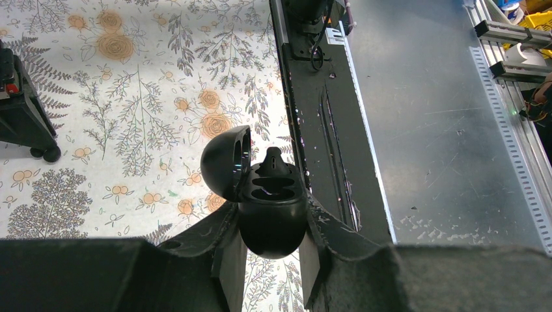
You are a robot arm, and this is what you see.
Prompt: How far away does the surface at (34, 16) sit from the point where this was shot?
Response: It's roughly 352 mm from the lens.

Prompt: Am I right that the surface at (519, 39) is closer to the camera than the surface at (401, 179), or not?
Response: No.

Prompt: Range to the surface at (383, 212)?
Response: Estimated at 429 mm.

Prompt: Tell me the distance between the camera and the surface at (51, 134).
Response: That's 313 mm.

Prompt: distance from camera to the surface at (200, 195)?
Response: Estimated at 354 mm.

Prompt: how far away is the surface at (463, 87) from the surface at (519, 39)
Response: About 269 mm, straight-line.

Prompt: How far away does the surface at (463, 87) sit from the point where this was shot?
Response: 587 mm or so.

